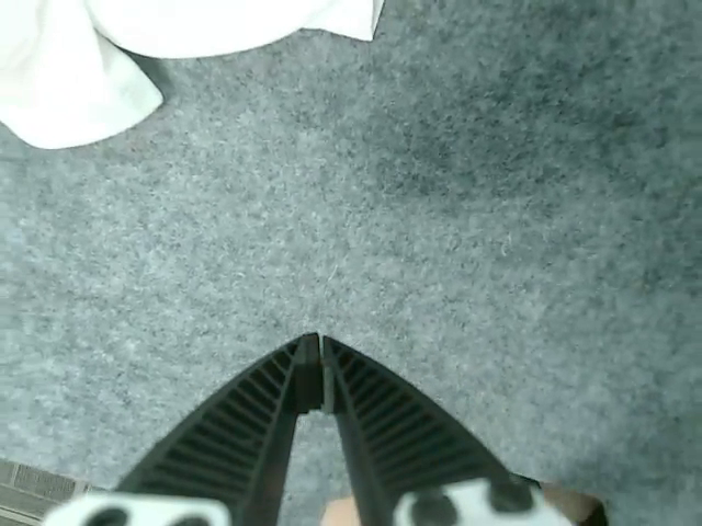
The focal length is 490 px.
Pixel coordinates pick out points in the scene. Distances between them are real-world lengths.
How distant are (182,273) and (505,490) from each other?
0.156 m

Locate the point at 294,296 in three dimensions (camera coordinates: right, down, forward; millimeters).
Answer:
(-23, 13, 202)

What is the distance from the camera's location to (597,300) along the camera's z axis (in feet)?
0.662

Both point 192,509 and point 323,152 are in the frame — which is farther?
point 323,152

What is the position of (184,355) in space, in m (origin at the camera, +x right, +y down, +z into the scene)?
(-0.071, 0.039, 0.213)

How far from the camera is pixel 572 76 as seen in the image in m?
0.170

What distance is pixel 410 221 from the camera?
0.189 meters

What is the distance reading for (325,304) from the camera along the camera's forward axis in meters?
0.203

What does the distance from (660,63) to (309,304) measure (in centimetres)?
15.3

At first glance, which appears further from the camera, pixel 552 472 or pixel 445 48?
pixel 552 472

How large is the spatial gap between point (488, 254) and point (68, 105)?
155 mm

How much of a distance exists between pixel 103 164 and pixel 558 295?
18.2 cm

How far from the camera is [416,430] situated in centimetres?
9.4

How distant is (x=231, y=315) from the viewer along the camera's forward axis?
205 millimetres

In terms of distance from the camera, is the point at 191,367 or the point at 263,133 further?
the point at 191,367

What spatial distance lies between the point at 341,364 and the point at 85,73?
119 millimetres

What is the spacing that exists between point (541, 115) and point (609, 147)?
1.12 inches

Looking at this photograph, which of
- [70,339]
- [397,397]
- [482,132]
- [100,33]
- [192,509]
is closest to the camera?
[192,509]

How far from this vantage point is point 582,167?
7.17 inches

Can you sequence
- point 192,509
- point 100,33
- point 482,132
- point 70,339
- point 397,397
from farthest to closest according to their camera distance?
point 70,339, point 482,132, point 100,33, point 397,397, point 192,509

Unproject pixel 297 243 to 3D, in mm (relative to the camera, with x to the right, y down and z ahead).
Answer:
(-20, -8, 193)

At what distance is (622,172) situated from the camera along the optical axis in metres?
0.183

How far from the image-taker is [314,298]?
20.2 centimetres
